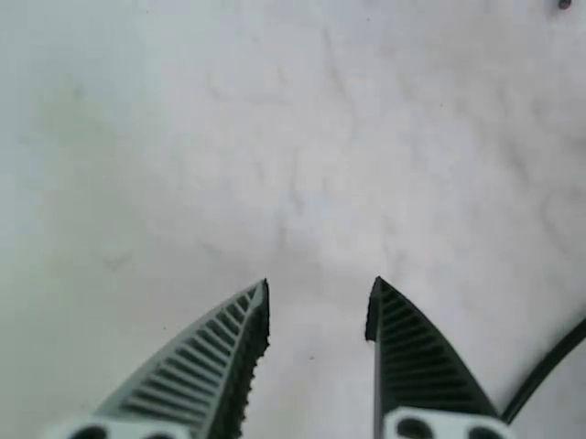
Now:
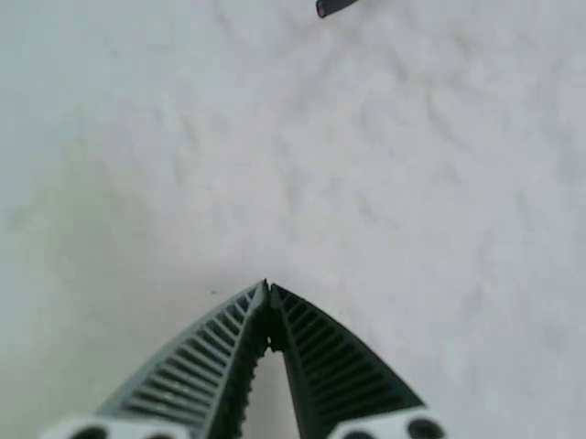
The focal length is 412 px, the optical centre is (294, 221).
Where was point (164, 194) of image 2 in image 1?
[263, 243]
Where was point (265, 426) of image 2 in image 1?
out of view
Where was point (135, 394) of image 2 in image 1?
on the gripper
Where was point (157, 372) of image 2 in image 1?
on the gripper
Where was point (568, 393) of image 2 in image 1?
out of view
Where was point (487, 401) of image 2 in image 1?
out of view
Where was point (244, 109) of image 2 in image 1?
[351, 168]
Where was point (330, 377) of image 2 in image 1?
on the gripper
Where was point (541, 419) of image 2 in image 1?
out of view
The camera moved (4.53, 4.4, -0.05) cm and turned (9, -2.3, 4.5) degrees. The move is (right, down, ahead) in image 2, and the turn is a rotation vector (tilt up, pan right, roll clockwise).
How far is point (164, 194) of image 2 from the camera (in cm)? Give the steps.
In image 1: (263, 243)
Lens distortion: small
Without the rotation = (263, 243) rotated by (-9, 2.3, -4.5) degrees = (284, 311)
Shift in x = 284 - 164 = 120 px
Pixels from centre = 284 - 294 = -10 px
Depth = (focal length * move right - pixels from centre * move ahead) / shift = (412 * 4.53 - (-10) * (-0.05)) / 120 = (1866.36 - 0.5) / 120 = 1865.86 / 120 = 15.5 cm
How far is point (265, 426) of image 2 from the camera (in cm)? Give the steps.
In image 1: out of view, so can't triangulate
Estimated depth ≈ 13.8 cm
